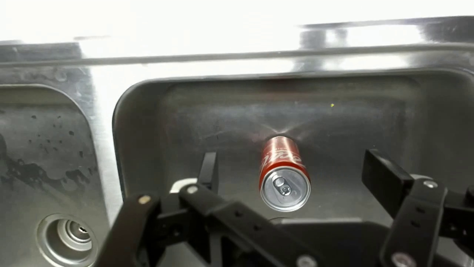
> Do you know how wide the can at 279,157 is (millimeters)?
51mm
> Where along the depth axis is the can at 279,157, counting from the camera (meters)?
0.305m
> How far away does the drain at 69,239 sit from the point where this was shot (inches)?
18.9in
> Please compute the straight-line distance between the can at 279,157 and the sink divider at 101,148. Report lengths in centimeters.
18.7cm
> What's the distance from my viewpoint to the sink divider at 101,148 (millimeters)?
274mm
